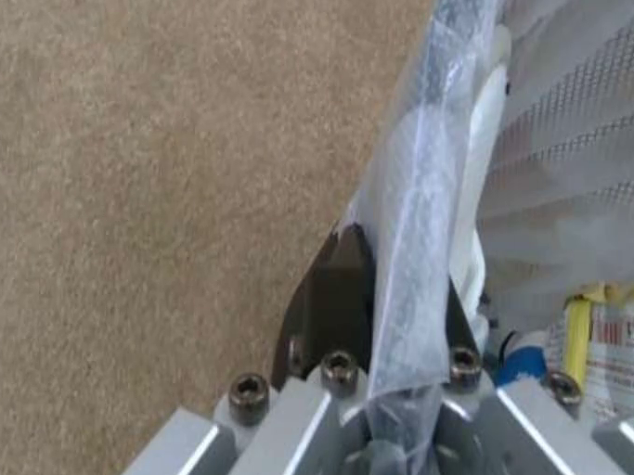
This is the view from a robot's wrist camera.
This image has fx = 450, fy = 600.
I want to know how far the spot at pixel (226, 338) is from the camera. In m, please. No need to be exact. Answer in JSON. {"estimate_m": 0.35}
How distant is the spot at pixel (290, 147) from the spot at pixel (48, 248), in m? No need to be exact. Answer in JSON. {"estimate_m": 0.21}
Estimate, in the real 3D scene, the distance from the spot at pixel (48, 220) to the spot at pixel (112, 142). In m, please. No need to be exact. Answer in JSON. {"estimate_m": 0.07}
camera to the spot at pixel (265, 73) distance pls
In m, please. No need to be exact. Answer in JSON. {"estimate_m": 0.44}
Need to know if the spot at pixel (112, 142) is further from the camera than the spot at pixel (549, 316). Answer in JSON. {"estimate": true}
